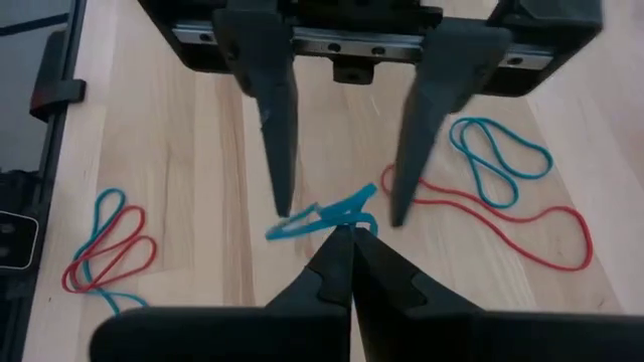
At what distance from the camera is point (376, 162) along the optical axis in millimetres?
259

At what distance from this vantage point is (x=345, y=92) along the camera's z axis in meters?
0.286

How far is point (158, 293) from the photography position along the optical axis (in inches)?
9.73

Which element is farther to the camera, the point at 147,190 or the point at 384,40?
the point at 147,190

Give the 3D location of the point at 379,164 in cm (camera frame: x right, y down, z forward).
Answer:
(4.4, -1.4, 25.8)

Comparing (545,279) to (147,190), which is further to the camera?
(147,190)

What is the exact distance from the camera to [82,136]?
1.026 feet

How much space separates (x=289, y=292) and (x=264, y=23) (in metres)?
0.102

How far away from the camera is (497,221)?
0.754ft

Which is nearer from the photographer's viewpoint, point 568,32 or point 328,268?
point 328,268

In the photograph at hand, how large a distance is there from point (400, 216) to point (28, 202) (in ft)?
1.071

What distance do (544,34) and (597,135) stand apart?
6.66 inches

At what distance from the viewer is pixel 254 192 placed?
26.5cm

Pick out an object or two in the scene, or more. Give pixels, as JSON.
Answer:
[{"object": "blue rubber band", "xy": [327, 220]}]

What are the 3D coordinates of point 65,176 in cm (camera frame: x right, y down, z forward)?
(-23.8, -0.5, 29.9)

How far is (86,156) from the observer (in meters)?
0.303

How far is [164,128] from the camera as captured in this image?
30.1 cm

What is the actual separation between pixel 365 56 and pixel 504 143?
158mm
